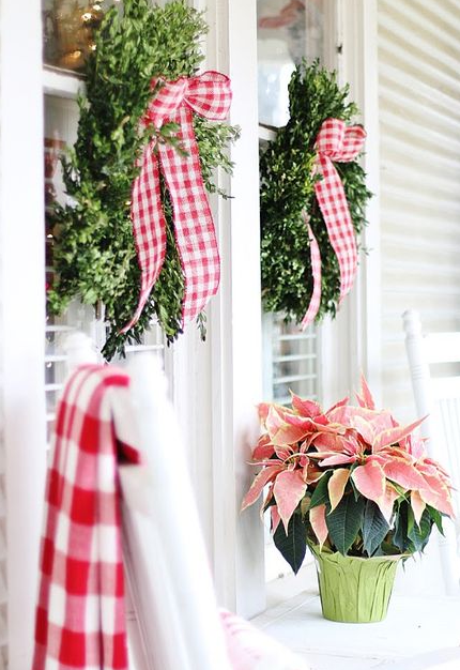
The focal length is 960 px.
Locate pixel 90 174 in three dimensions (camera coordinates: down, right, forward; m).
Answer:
(-0.22, -0.19, 1.33)

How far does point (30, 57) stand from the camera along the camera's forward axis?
1243 millimetres

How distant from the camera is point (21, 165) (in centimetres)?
123

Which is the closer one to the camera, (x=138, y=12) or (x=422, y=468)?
(x=138, y=12)

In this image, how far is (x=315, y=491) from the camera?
1.59 metres

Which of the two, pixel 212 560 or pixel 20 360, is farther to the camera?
pixel 212 560

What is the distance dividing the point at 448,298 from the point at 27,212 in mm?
1813

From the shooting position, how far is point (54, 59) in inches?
54.0

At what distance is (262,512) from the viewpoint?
5.62 feet

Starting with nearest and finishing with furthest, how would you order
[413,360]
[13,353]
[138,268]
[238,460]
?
[13,353], [138,268], [238,460], [413,360]

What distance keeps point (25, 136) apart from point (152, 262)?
275 millimetres

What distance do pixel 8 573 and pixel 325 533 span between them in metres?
0.58

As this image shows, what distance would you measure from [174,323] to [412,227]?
1174 mm

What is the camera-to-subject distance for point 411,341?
2139 millimetres

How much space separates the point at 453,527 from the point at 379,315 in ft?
1.74

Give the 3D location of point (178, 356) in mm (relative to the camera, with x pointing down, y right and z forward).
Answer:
(38, -90, 1673)

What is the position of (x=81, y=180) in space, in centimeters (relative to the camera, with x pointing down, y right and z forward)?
(-21, -20, 132)

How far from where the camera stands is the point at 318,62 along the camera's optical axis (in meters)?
1.94

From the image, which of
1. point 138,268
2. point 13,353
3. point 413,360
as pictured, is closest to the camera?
point 13,353

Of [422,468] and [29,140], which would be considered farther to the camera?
[422,468]

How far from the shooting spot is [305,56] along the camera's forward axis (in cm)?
210

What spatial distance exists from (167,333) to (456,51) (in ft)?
5.53

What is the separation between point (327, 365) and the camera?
7.14ft
